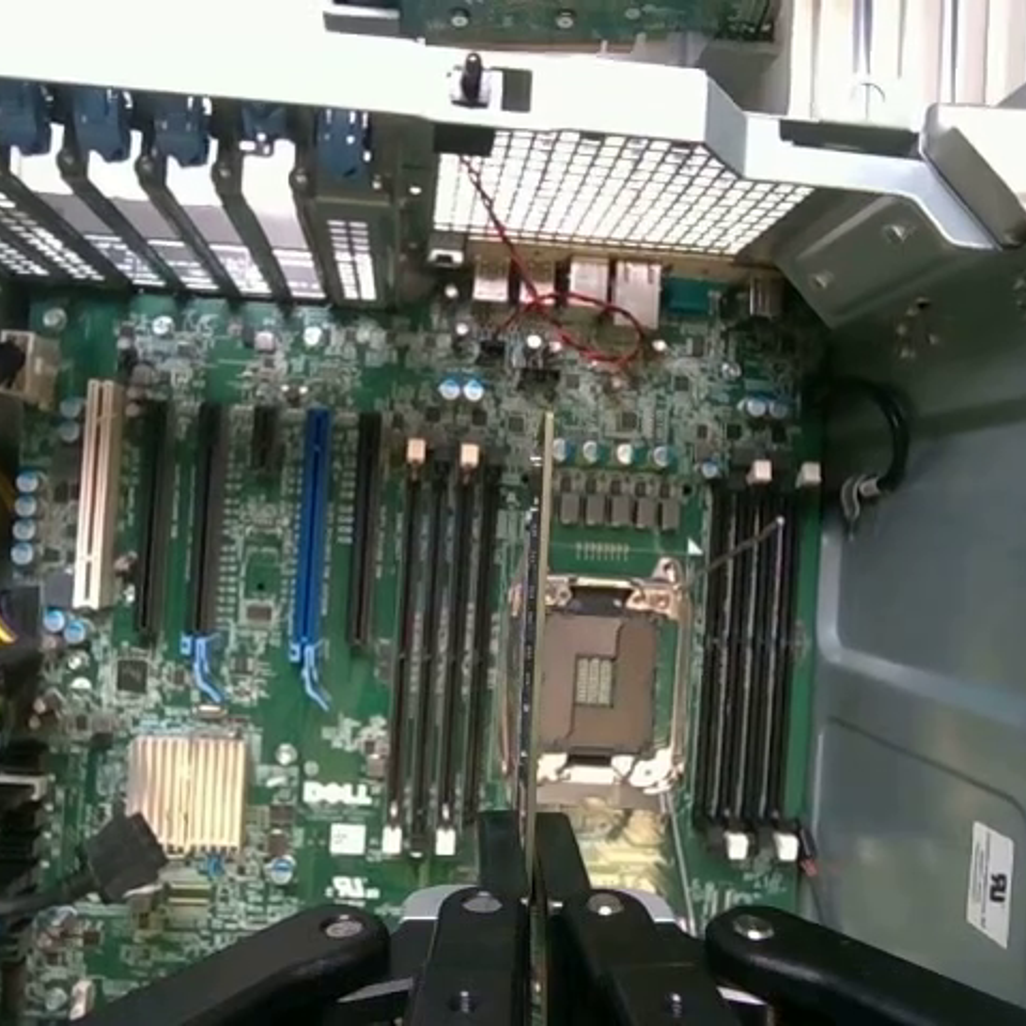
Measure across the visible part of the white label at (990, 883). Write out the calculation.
Physical size ≈ 3.0 cm
Endpoints: (987, 936), (994, 831)
Size in the image = √((994 − 987)² + (936 − 831)²) = 105 px
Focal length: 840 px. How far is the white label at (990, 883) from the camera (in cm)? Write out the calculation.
Depth = focal length × physical size ÷ size in the image = 840 × 3.0 ÷ 105 = 24.0 cm
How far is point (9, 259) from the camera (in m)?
0.297
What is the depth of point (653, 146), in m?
0.227
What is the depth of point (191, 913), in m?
0.330
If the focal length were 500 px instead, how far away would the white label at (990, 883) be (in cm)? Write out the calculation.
Depth = focal length × physical size ÷ size in the image = 500 × 3.0 ÷ 105 = 14.3 cm
